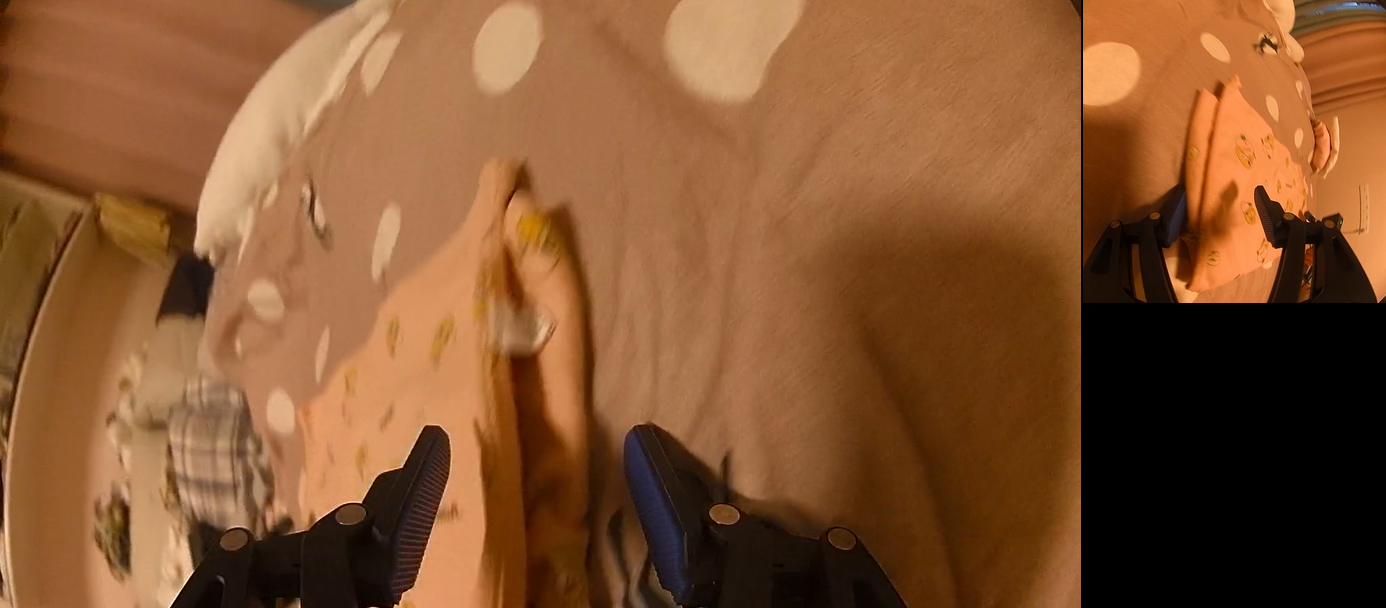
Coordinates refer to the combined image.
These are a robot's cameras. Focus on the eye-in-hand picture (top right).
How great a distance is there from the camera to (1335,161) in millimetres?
565

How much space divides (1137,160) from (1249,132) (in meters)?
0.142

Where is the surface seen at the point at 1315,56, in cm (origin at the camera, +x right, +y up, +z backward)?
(70.0, 78.8, -86.4)

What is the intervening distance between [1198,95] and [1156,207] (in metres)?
0.122

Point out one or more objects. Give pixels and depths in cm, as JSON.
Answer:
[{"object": "polka-dot bedspread", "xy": [1135, 144], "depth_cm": 8.6}]

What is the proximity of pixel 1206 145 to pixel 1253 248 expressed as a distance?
148mm

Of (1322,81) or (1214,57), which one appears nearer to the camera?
(1214,57)

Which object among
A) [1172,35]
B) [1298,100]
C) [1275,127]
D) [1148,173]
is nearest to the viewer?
[1148,173]

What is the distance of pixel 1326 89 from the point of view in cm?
111.8

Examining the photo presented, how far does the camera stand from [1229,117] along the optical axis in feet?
0.535

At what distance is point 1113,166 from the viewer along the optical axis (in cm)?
7.0

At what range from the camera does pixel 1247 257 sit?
0.478 feet

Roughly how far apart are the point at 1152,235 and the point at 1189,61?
0.180 m

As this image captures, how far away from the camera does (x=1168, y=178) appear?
10.4cm

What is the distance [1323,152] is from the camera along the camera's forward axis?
22.41 inches

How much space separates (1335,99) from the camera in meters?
1.175

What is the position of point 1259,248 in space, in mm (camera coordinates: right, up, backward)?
(38, -138, -167)

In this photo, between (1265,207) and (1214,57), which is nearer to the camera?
(1265,207)
